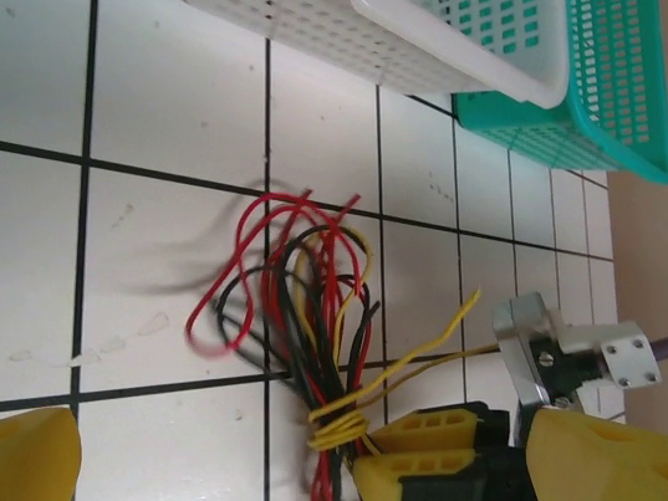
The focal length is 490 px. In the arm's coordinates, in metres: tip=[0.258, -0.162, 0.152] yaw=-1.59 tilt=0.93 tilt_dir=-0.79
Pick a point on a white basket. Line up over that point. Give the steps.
White basket: pixel (414, 20)
Spot straight below the gripper: (60, 377)
Error right in the picture: about 0.096 m
Error up in the picture: about 0.145 m
Picture right, in the arm's axes = (cos(yaw), sin(yaw)) = (cos(-1.59), sin(-1.59)) = (-0.019, -1.000)
Picture up, in the arm's axes = (-sin(yaw), cos(yaw)) = (1.000, -0.019)
Move = error right * picture right + error up * picture up = 0.096 * (-0.019, -1.000) + 0.145 * (1.000, -0.019) = (0.143, -0.099) m
Goal = tip + move = (0.258, -0.162) + (0.143, -0.099) = (0.401, -0.261) m
Length of the move = sqrt(0.143^2 + (-0.099)^2) = 0.174 m
Lined up already (within 0.02 m)? 0.174 >= 0.02, so no
